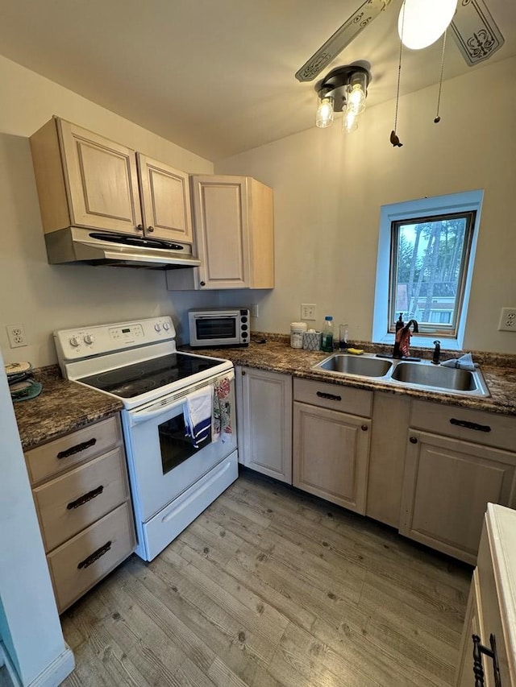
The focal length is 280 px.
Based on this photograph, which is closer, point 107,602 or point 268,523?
point 107,602

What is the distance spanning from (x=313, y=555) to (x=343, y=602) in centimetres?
24

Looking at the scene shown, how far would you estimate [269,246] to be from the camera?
2.28 metres

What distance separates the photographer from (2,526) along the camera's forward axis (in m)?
0.84

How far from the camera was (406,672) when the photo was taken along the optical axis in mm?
1050

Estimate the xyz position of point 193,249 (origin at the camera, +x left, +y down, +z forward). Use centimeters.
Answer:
(46, -67, 202)

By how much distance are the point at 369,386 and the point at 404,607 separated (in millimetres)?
970

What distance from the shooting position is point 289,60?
1.40 metres

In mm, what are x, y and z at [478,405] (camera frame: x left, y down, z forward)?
(-919, 259, 1184)

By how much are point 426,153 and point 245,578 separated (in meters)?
2.51

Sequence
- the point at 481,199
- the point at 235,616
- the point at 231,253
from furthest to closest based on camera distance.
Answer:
1. the point at 231,253
2. the point at 481,199
3. the point at 235,616

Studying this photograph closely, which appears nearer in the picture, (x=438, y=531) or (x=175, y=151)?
(x=438, y=531)

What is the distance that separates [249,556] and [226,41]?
2500 mm

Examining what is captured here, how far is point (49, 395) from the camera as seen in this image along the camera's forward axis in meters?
1.37

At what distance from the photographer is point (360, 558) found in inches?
58.3

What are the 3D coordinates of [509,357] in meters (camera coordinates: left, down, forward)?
(-1.42, 0.08, 1.60)

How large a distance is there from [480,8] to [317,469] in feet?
7.08

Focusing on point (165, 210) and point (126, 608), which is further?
point (165, 210)

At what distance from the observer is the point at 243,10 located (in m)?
1.14

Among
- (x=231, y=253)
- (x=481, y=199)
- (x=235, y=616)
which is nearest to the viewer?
(x=235, y=616)

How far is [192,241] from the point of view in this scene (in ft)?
6.52

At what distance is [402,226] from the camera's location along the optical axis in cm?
196

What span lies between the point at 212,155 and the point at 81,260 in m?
1.60
